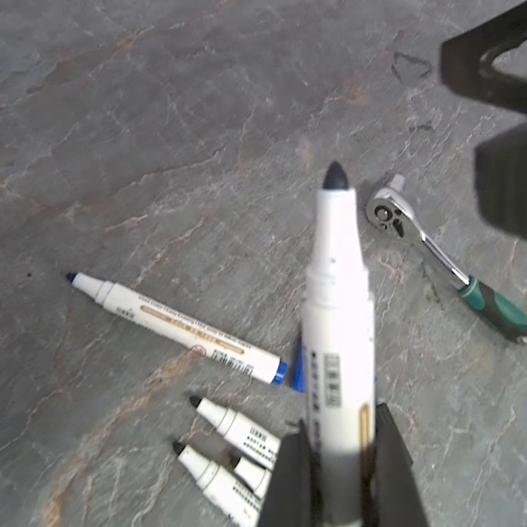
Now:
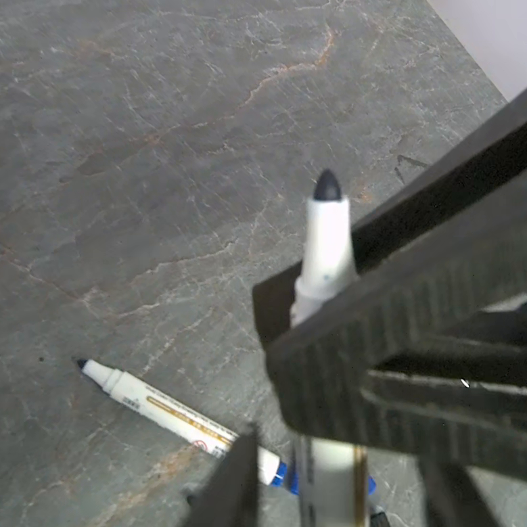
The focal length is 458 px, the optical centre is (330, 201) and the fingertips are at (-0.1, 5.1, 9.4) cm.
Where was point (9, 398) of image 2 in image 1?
[0, 313]
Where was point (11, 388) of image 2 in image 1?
[0, 304]
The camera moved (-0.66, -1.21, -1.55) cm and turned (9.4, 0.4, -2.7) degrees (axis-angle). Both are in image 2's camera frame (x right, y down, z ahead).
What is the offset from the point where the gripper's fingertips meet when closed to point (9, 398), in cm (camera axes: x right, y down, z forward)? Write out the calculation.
Match in image 1: (0, 313)
Lens distortion: small
With the camera's turn undone = (0, 313) rotated by (-9.4, -0.4, 2.7) degrees = (-30, 380)
Parallax in x = -30 - 9 = -39 px
Pixels from centre = -30 - 330 = -360 px
Depth = (focal length × move right - pixels from centre × move ahead) / parallax = (458 × (-0.66) - (-360) × (-1.55)) / (-39) = (-302.28 - 558) / (-39) = -860.28 / (-39) = 22.1 cm
Right of the camera ≈ -15.6 cm
Down from the camera ≈ 8.9 cm
From the fingertips = (right, down, depth) - fingertips = (-15.6, 8.9, 22.1) - (-0.1, 5.1, 9.4) = (-15.5, 3.8, 12.7) cm
Between the fingers? no
